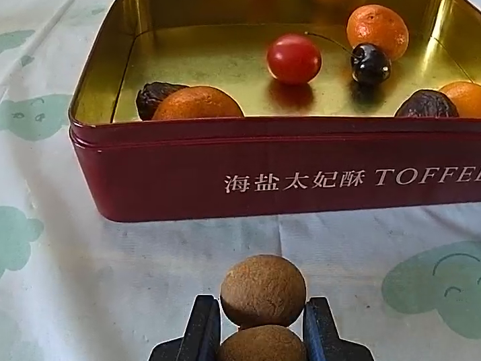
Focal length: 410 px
[request] Putting the small red tomato at column 293, row 58 into the spot the long stem at column 368, row 63 currently occupies means moving it which way in the image, left or right?
A. left B. right
[reply] B
[request] Suppose someone exchanges the positions of the long stem at column 368, row 63 and the small red tomato at column 293, row 58; where would the long stem at column 368, row 63 sit relative to the small red tomato at column 293, row 58 in the photo, right or left?
A. left B. right
[reply] A
